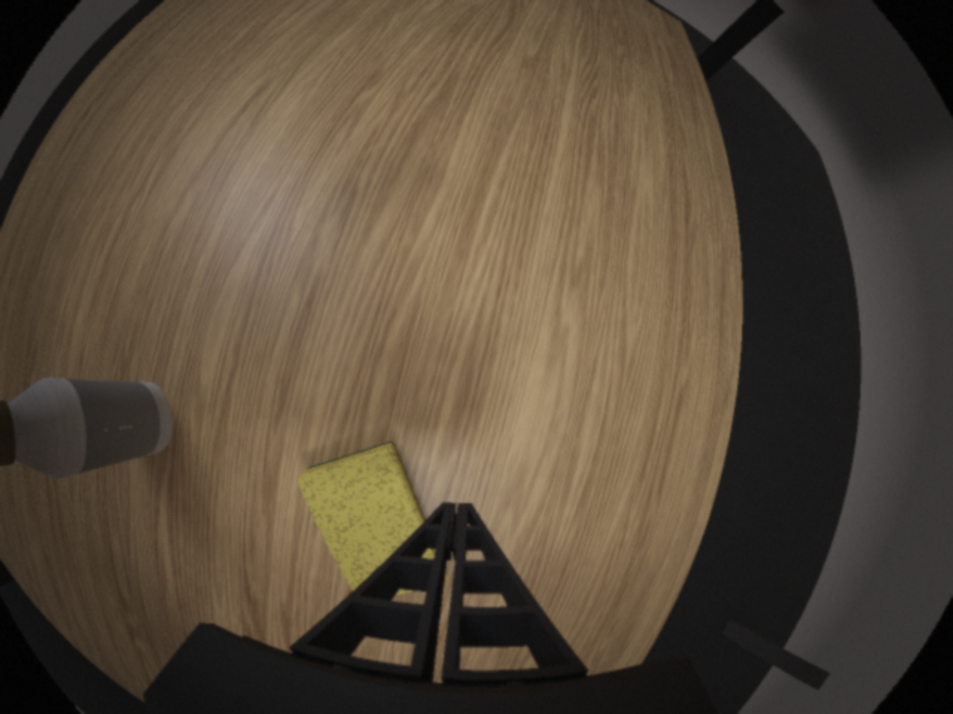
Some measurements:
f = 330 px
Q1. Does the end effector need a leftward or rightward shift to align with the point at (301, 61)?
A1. left

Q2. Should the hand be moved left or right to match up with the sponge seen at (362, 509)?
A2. left

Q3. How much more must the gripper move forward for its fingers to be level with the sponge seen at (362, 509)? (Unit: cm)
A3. ~2.7 centimeters

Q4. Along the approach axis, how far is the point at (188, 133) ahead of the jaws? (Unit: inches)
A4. ~2.8 inches

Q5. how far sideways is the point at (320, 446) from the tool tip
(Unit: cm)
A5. left: 9.0 centimeters

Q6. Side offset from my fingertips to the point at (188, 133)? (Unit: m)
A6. left: 0.261 meters

